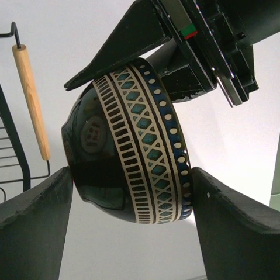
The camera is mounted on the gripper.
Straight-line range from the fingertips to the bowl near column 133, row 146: 2.9 cm.
